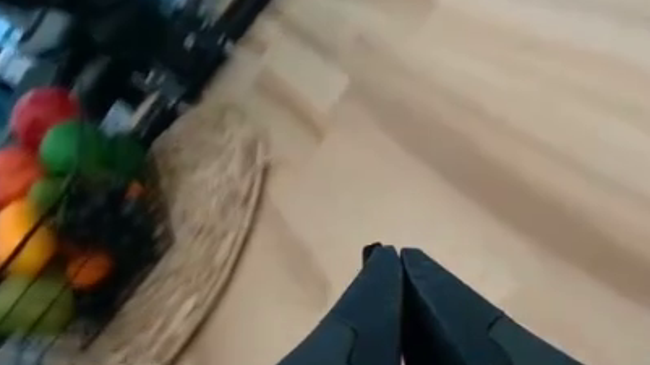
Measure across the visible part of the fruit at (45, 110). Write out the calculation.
Real span ~ 7.5 cm
Edges: (15, 134), (67, 93)
Span in pixels = sqrt((67 - 15)**2 + (134 - 93)**2) = 66 px
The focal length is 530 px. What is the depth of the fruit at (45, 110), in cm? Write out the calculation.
Distance from the camera = focal length * real span / span in pixels = 530 * 7.5 / 66 = 60.2 cm
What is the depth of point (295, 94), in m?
0.550
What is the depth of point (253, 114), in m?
0.585
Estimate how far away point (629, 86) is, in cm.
29.8
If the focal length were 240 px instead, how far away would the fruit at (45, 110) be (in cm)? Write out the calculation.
Distance from the camera = focal length * real span / span in pixels = 240 * 7.5 / 66 = 27.3 cm
